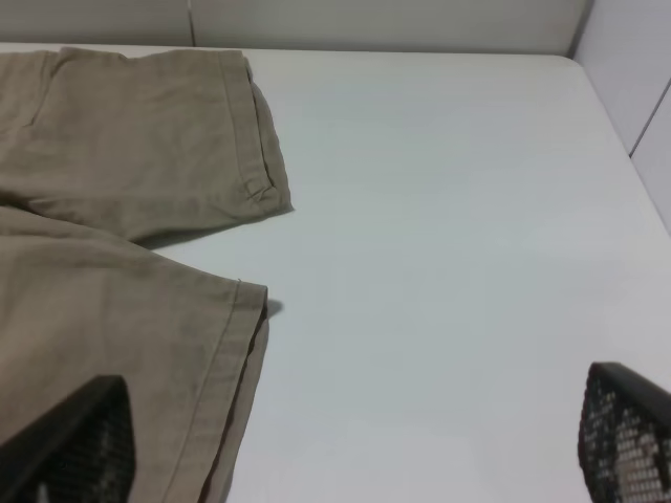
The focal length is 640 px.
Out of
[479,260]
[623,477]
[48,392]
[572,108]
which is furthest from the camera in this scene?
[572,108]

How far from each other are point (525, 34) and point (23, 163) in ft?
1.66

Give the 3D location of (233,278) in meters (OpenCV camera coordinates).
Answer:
(-0.075, 0.019, 0.460)

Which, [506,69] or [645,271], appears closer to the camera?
[645,271]

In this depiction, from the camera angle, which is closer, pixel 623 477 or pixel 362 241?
pixel 623 477

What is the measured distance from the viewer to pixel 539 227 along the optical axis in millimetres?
517

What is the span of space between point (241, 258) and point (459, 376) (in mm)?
178

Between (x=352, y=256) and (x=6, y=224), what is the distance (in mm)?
248

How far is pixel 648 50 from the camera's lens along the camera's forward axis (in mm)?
566

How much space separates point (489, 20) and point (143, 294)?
0.46m

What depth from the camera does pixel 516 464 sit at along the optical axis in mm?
381

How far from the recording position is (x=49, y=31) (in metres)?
0.65

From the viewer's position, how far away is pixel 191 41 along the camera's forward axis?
66.9 centimetres

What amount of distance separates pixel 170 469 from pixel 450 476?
16.0 cm

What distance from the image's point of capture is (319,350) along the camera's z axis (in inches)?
16.74

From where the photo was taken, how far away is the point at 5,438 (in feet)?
1.21

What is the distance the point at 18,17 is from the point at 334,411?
20.35 inches

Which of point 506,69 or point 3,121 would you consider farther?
point 506,69

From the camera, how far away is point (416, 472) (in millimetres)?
375

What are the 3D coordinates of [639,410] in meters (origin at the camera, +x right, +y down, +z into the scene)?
(0.046, 0.024, 0.098)

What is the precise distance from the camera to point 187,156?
0.54 meters

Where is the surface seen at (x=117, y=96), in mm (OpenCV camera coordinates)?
(-201, -142, 588)

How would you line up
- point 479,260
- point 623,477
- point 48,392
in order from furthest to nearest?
point 479,260, point 48,392, point 623,477
